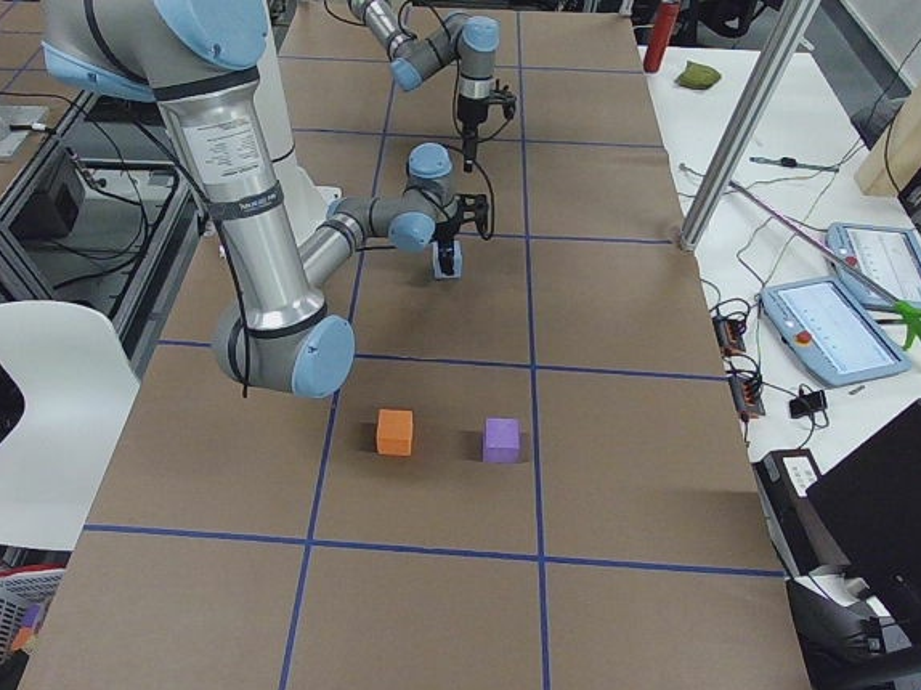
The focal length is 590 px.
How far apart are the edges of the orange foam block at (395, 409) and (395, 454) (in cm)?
8.6
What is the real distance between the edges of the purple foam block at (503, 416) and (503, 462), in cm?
8.7
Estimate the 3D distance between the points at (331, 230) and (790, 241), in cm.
127.1
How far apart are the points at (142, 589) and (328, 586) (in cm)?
30.4
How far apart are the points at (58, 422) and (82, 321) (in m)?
0.37
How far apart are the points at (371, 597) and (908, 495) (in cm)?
79.1
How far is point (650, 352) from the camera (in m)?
1.26
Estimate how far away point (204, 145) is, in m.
0.65
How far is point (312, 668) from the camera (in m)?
0.91
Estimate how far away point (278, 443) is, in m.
1.13
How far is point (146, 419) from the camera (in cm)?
115.3
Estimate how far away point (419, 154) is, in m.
1.08
